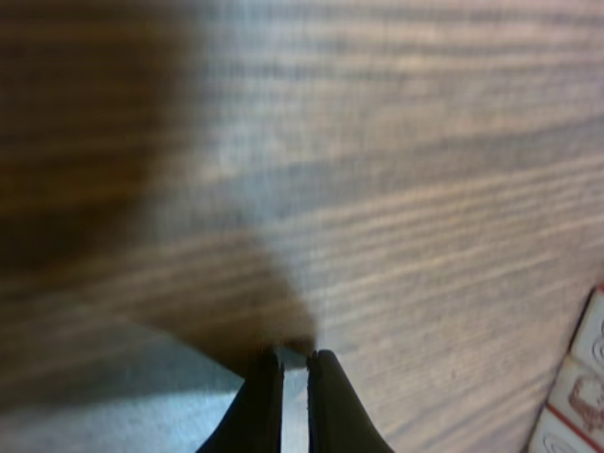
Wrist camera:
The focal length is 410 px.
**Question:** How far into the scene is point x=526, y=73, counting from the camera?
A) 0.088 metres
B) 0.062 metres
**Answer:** A) 0.088 metres

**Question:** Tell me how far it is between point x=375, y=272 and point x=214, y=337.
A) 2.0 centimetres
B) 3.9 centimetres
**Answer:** B) 3.9 centimetres

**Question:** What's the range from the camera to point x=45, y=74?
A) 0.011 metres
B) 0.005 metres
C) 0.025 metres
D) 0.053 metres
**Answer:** D) 0.053 metres

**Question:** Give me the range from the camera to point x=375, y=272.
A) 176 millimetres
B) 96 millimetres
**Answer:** B) 96 millimetres

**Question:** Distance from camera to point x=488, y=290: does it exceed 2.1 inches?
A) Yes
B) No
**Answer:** A) Yes

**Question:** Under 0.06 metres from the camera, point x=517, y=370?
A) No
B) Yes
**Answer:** A) No

